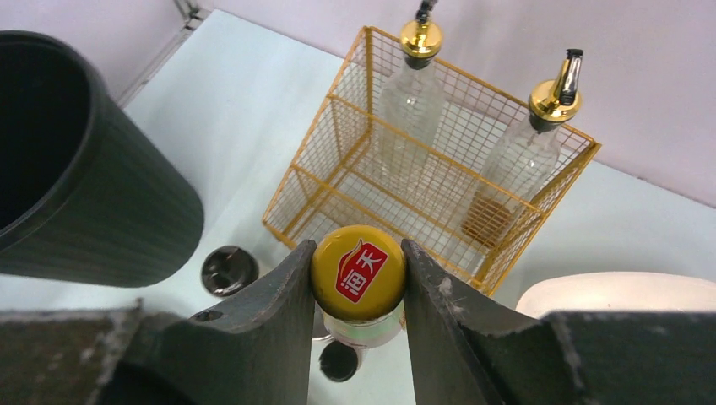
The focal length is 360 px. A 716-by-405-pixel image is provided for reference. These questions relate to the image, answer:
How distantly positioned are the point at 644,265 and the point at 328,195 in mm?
465

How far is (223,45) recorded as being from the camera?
695 millimetres

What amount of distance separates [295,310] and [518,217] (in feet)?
1.095

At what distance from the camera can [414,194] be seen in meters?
0.534

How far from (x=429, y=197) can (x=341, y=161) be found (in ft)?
0.461

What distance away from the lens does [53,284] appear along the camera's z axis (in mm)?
535

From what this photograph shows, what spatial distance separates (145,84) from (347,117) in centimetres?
47.4

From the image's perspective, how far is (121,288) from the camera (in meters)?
0.528

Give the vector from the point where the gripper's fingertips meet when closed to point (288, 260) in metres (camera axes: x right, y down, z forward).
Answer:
(-0.023, 0.001, -0.034)

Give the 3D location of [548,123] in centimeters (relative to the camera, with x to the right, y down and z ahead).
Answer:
(13.8, -5.9, 26.6)

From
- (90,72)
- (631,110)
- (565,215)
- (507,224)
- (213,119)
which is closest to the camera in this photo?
(90,72)

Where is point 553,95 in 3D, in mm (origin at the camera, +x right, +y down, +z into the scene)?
(137, -77, 257)

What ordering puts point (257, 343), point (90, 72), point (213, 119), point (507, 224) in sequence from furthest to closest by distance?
point (213, 119)
point (507, 224)
point (90, 72)
point (257, 343)

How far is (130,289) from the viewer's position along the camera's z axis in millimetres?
526

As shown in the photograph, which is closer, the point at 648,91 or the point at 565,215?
the point at 648,91

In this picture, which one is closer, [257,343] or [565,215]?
[257,343]

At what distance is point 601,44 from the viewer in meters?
0.418

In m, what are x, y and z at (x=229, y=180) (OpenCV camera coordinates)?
(-0.212, -0.037, 0.584)

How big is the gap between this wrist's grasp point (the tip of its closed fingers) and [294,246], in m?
0.345

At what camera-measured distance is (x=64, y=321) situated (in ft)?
0.112

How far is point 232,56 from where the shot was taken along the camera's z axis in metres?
0.681

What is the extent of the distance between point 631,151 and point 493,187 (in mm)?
338

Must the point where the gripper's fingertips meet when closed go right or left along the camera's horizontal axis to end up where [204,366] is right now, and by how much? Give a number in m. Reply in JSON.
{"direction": "left", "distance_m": 0.020}

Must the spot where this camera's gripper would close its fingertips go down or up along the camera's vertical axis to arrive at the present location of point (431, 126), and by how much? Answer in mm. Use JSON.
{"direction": "up", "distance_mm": 99}

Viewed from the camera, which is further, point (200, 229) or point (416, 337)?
point (200, 229)

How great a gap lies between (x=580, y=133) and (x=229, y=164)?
19.49 inches

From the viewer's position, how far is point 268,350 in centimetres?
6.8
